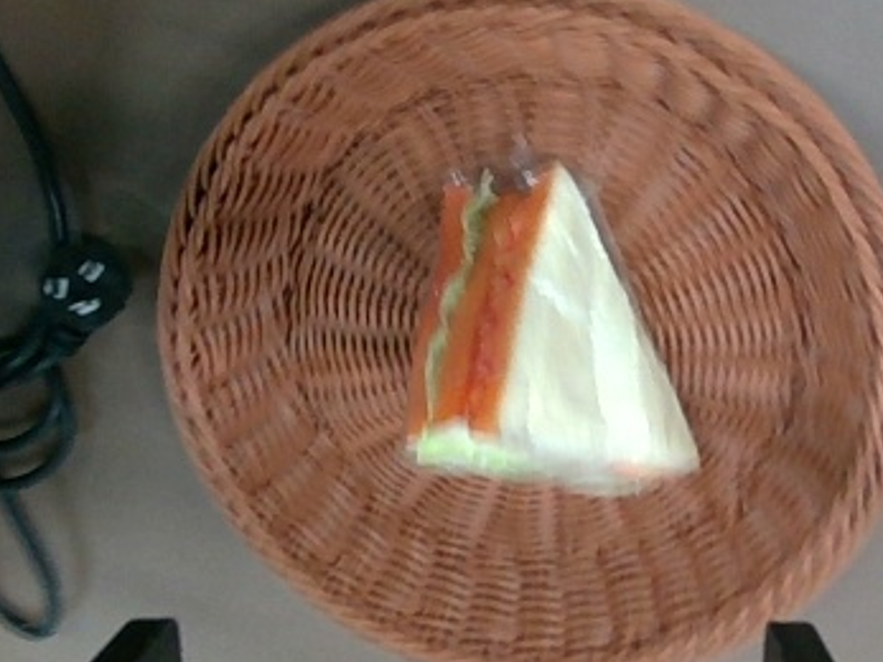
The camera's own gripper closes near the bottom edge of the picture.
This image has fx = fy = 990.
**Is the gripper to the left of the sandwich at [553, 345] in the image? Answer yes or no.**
yes

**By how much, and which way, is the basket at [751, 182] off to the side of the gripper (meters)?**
0.091 meters to the right

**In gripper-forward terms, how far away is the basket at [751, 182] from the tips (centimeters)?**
~23.7 centimeters

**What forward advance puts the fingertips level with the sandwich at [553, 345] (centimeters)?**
~16.8 centimeters

